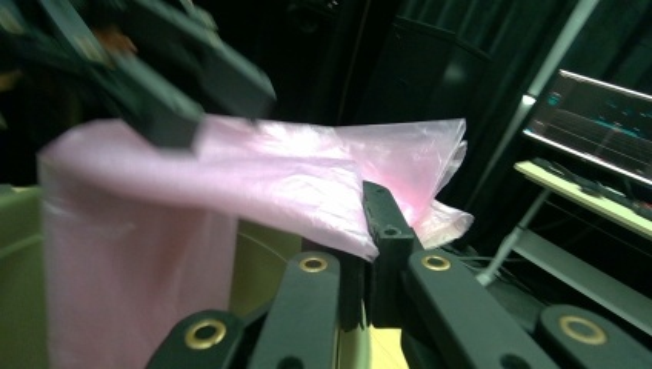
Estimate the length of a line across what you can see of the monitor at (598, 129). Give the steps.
Actual size ≈ 34.4 cm
Endpoints: (586, 160), (617, 87)
Size in pixels = √((617 − 586)² + (160 − 87)²) = 79 px
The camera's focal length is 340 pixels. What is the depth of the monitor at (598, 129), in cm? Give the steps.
Depth = focal length × actual size ÷ size in pixels = 340 × 34.4 ÷ 79 = 148.1 cm
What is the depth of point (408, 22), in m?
1.595
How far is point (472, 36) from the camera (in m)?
1.845
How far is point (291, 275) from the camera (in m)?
0.066
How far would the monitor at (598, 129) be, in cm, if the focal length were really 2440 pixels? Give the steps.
Depth = focal length × actual size ÷ size in pixels = 2440 × 34.4 ÷ 79 = 1062.5 cm
